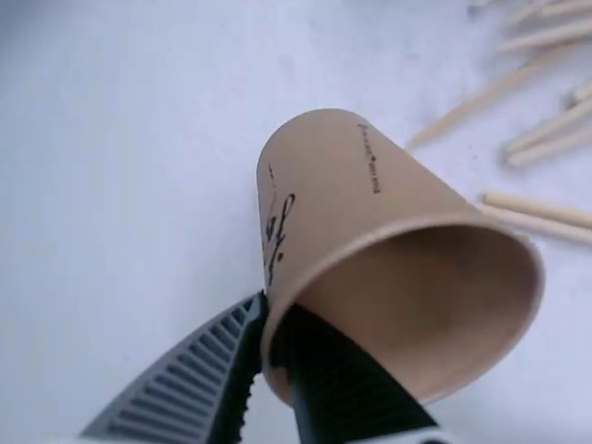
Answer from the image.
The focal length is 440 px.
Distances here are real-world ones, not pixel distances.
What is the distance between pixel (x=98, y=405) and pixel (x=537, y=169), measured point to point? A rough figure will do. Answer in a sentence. The distance separating pixel (x=98, y=405) and pixel (x=537, y=169) is roughly 342 mm.
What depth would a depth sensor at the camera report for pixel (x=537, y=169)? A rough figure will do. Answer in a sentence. The distance from the camera to pixel (x=537, y=169) comes out to 179 mm.
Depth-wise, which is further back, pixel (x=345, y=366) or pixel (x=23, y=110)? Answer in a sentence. As for pixel (x=345, y=366) and pixel (x=23, y=110), the farther away is pixel (x=23, y=110).
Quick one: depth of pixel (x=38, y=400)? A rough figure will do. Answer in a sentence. Pixel (x=38, y=400) sits 394 mm from the camera.
